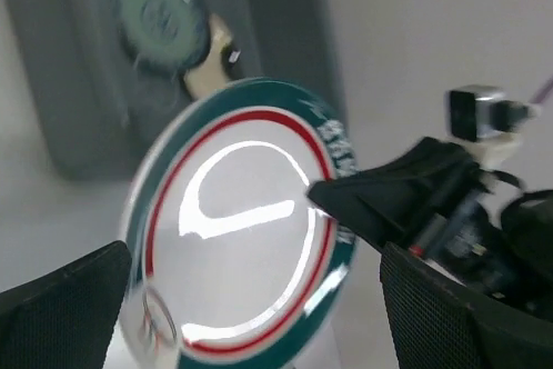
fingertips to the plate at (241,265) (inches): 5.5
